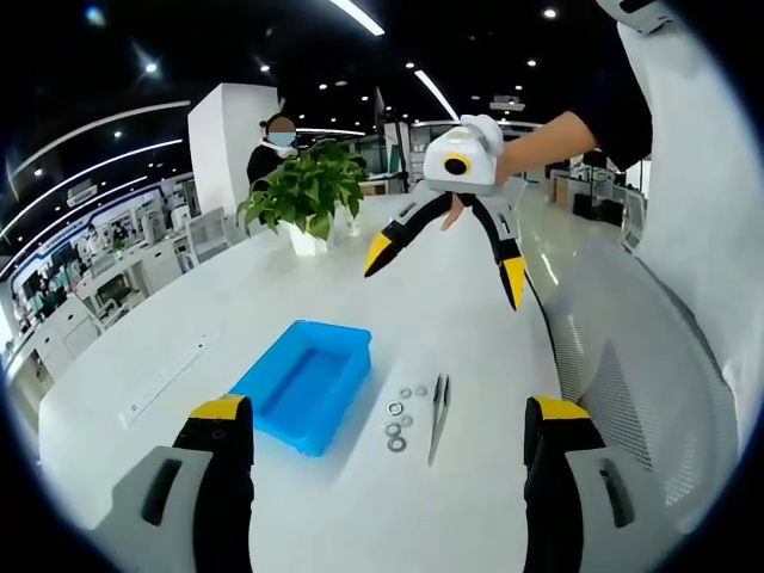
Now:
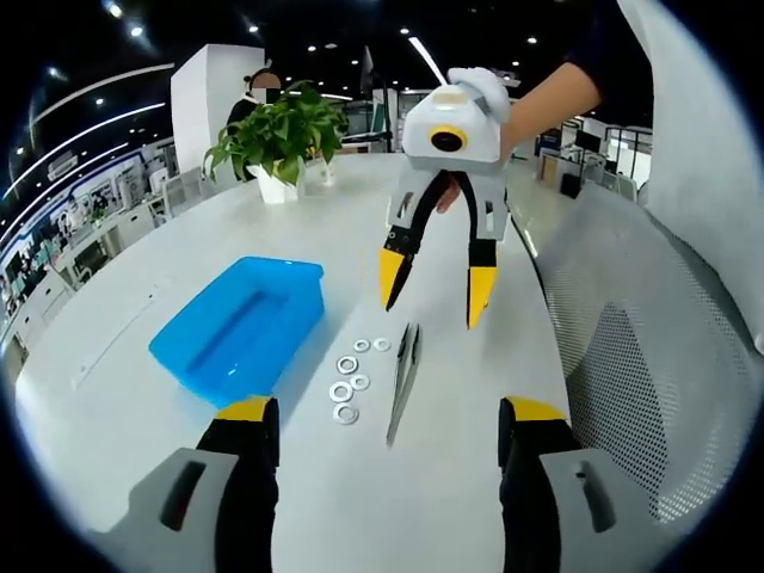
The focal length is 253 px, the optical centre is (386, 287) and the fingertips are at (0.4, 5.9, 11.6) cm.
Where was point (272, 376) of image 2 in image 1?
[336, 420]
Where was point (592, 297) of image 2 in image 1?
[589, 341]
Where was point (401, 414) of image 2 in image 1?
[438, 443]
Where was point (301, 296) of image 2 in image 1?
[353, 357]
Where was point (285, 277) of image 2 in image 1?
[338, 339]
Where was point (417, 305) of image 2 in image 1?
[445, 354]
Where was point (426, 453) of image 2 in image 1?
[457, 470]
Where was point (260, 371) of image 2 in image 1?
[329, 418]
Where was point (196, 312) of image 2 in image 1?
[262, 369]
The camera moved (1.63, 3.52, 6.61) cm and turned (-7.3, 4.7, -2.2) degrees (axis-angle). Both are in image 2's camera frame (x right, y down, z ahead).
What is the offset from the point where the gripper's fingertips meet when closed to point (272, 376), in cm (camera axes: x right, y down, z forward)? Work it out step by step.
In image 1: (336, 420)
Lens distortion: too large to triangulate
Depth by eye ≈ 18.6 cm
Right of the camera ≈ -9.5 cm
Down from the camera ≈ 7.5 cm
Offset = (right, down, depth) − fingertips = (-9.5, 7.5, 18.6) − (0.4, 5.9, 11.6) = (-9.9, 1.6, 7.0) cm
Between the fingers? no
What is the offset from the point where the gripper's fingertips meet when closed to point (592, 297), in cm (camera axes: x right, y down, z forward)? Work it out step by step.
In image 1: (589, 341)
Lens distortion: too large to triangulate
Depth by eye ≈ 22.0 cm
Right of the camera ≈ 23.8 cm
Down from the camera ≈ 1.2 cm
Offset = (right, down, depth) − fingertips = (23.8, 1.2, 22.0) − (0.4, 5.9, 11.6) = (23.4, -4.7, 10.4) cm
Between the fingers? no
